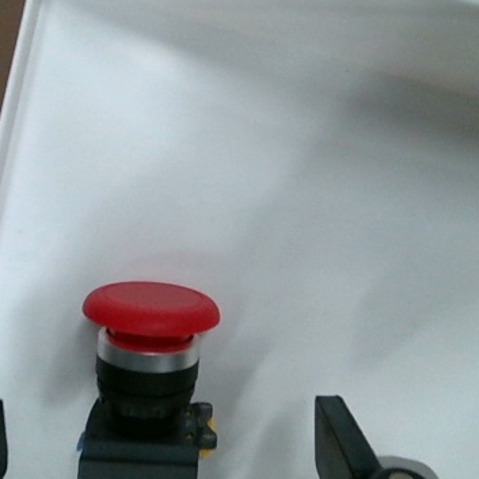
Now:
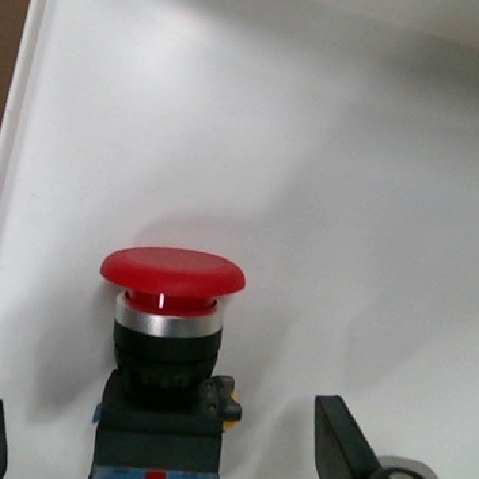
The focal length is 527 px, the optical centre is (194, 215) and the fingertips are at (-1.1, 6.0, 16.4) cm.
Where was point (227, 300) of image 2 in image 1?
[203, 334]
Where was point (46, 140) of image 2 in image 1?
[33, 182]
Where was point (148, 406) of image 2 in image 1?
[128, 436]
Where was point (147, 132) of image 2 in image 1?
[128, 173]
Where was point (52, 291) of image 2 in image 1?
[39, 323]
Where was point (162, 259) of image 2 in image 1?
[140, 298]
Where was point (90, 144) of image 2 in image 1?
[74, 185]
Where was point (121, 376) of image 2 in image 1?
[103, 407]
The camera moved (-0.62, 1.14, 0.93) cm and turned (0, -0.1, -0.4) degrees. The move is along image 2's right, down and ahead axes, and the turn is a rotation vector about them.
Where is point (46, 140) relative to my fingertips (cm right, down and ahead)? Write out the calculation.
In image 1: (33, 182)
Lens distortion: small
With the camera's turn undone = (33, 182) rotated by (0, 0.1, 0.4) degrees = (34, 181)
Shift in y = 181 - 140 = 41 px
Pixels from centre = 181 - 215 = -34 px
Depth = (focal length × move down - pixels from centre × move ahead) / shift = (527 × 1.14 - (-34) × 0.93) / 41 = (600.78 - (-31.62)) / 41 = 632.4 / 41 = 15.4 cm
Right of the camera = (x - centre x) × depth / focal length = (46 - 194) × 15.4 / 527 = -4.3 cm
Down from the camera = (y - centre y) × depth / focal length = (140 - 215) × 15.4 / 527 = -2.2 cm
Offset = (right, down, depth) - fingertips = (-4.3, -2.2, 15.4) - (-1.1, 6.0, 16.4) = (-3.2, -8.2, -1.0) cm
Between the fingers? no
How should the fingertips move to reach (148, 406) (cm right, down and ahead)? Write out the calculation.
In image 1: (128, 436)
Lens distortion: small
With the camera's turn undone = (128, 436) rotated by (0, 0.1, 0.4) degrees = (127, 435)
Shift in y = 435 - 406 = 29 px
Pixels from centre = 435 - 215 = 220 px
Depth = (focal length × move down - pixels from centre × move ahead) / shift = (527 × 1.14 - 220 × 0.93) / 29 = (600.78 - 204.6) / 29 = 396.18 / 29 = 13.7 cm
Right of the camera = (x - centre x) × depth / focal length = (148 - 194) × 13.7 / 527 = -1.2 cm
Down from the camera = (y - centre y) × depth / focal length = (406 - 215) × 13.7 / 527 = 5.0 cm
Offset = (right, down, depth) - fingertips = (-1.2, 5.0, 13.7) - (-1.1, 6.0, 16.4) = (-0.1, -1.0, -2.7) cm
Between the fingers? maybe
